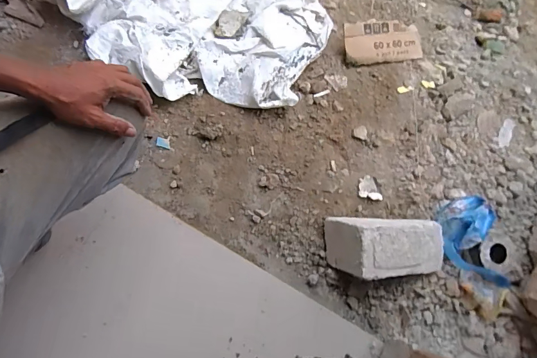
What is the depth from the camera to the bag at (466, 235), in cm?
76.1
